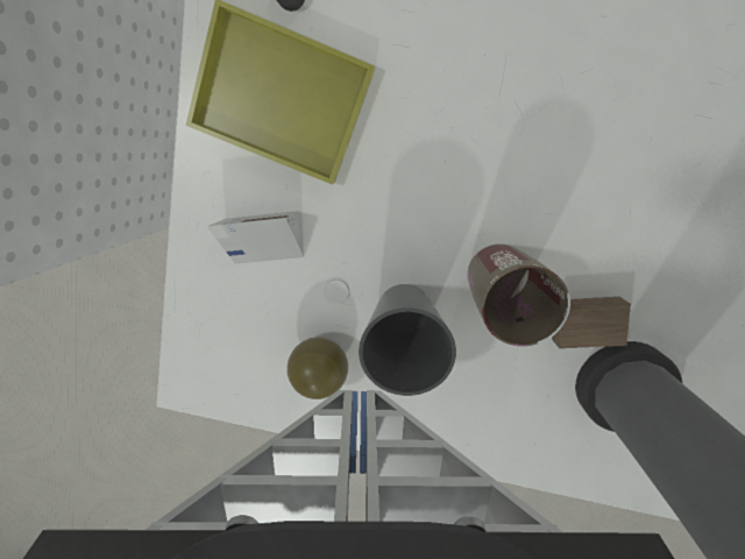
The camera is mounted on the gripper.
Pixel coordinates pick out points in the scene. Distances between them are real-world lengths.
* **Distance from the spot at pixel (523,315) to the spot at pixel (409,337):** 10.4 cm
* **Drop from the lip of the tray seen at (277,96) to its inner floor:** 1.2 cm
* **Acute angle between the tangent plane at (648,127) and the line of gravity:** 90°
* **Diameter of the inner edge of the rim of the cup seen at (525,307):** 5.9 cm
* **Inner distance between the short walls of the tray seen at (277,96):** 12.1 cm
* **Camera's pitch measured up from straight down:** 18°
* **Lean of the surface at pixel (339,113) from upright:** 90°
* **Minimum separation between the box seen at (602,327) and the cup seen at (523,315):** 3.0 cm
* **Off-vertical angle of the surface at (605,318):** 90°
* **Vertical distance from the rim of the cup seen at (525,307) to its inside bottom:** 8.2 cm
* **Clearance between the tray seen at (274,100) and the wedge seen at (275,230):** 3.6 cm
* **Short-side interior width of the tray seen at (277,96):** 8.9 cm
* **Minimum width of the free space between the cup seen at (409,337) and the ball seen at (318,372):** 3.5 cm
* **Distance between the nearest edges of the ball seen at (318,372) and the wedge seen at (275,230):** 7.5 cm
